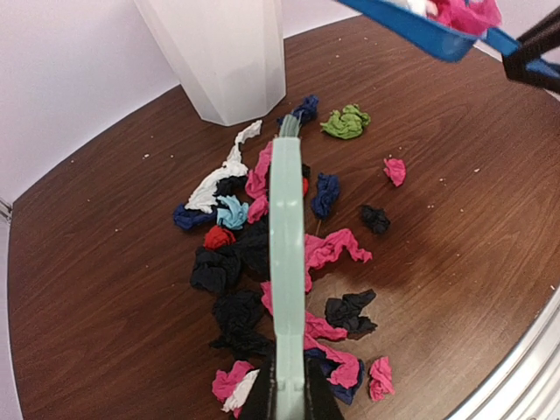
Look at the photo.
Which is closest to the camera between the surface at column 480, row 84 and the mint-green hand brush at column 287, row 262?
mint-green hand brush at column 287, row 262
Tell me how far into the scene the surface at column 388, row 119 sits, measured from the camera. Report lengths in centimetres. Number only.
41
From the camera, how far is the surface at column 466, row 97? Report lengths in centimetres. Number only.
42
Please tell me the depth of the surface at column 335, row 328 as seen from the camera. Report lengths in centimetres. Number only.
26
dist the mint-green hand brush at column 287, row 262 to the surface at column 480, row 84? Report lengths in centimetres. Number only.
58
